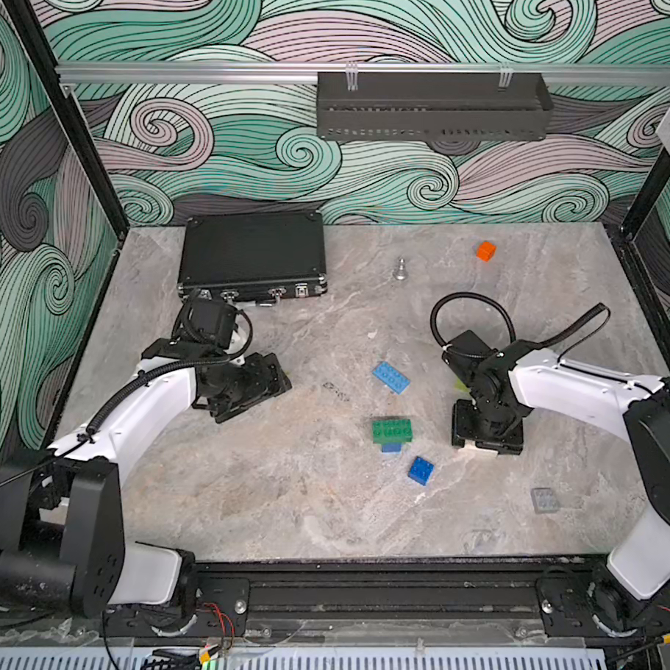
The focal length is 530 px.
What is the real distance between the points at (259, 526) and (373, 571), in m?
0.18
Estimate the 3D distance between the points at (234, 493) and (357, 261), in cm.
53.8
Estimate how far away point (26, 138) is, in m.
0.92
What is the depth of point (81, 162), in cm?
110.1
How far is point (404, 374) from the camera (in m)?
0.99
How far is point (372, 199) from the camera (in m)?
1.21
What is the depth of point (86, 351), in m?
1.03
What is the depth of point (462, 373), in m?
0.78
